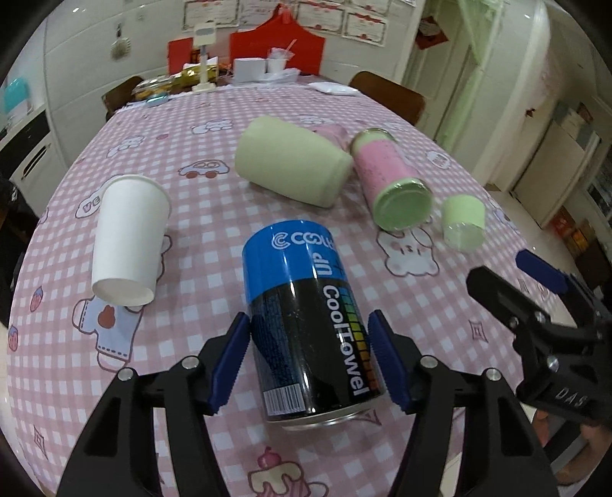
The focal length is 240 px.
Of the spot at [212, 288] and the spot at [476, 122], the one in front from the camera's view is the spot at [212, 288].
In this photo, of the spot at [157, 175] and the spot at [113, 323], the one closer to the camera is the spot at [113, 323].
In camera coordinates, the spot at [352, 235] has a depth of 23 cm.
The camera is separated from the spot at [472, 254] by 25 cm.
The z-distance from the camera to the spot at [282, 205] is 24 cm.
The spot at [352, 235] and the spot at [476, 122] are 223 cm apart.
